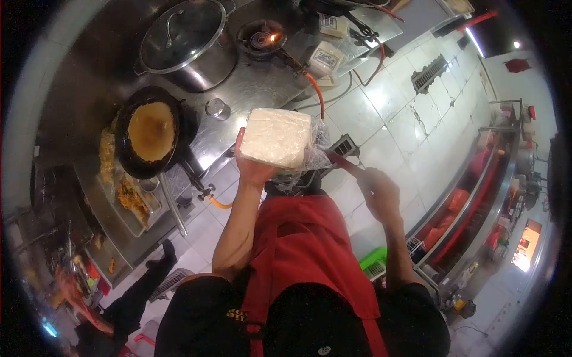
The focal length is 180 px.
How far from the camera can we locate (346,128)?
135.9 centimetres

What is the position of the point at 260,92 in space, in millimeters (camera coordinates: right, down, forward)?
(-85, -341, 664)

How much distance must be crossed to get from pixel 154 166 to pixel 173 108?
22.0cm

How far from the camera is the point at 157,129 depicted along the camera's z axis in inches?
20.21

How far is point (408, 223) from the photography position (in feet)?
4.963

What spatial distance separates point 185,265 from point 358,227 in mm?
1593

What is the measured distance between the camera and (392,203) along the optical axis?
0.354 metres

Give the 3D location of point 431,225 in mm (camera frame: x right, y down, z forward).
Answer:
(1540, 475, 1393)

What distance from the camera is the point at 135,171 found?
1.792 feet

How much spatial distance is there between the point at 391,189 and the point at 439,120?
6.385 ft

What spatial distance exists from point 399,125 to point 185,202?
1847 millimetres

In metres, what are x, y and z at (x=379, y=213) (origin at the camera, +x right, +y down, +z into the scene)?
(0.217, 0.076, 0.365)

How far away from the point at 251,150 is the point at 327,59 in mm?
552

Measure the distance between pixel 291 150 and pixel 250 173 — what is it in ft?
0.366

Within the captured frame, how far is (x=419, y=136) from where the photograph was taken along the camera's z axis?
1.418m

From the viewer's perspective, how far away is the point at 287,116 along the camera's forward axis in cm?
35.6

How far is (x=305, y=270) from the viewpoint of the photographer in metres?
0.249

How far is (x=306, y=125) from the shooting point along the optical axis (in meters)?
0.352
